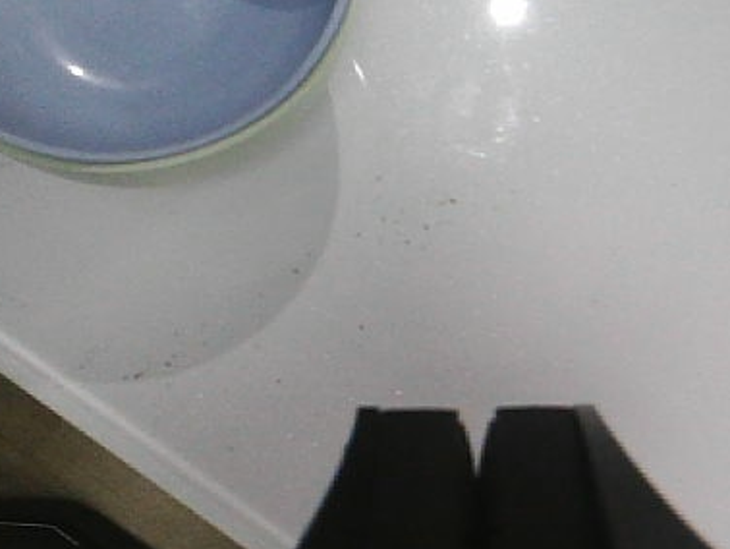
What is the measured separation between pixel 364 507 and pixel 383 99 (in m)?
0.26

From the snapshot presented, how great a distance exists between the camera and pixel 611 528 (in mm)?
87

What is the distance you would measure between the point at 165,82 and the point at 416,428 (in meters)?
0.24

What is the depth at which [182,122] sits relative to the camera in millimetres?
311

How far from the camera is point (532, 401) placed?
0.995 ft

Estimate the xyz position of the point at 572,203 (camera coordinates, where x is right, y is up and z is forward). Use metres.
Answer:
(0.071, 0.024, 0.321)

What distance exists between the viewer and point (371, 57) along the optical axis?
0.34 metres

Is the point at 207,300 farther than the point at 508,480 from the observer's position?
Yes

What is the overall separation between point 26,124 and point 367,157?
0.350 feet

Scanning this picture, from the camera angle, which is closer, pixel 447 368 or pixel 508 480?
pixel 508 480

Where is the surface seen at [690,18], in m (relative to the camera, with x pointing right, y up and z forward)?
(0.121, 0.095, 0.341)

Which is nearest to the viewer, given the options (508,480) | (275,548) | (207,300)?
(508,480)

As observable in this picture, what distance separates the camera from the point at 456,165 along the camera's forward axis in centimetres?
32.6

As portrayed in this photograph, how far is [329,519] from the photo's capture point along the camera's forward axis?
93 millimetres

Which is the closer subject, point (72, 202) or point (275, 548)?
point (275, 548)

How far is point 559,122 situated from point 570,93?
12 millimetres

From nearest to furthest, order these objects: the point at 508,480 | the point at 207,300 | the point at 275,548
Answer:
the point at 508,480
the point at 275,548
the point at 207,300

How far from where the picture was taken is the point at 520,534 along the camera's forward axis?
9.1cm

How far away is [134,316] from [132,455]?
0.04m

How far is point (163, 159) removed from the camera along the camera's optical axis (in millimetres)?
269

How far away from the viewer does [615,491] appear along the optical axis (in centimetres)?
9.2

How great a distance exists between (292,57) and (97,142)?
66 mm

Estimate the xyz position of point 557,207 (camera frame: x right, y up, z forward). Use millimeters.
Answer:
(66, 23, 321)
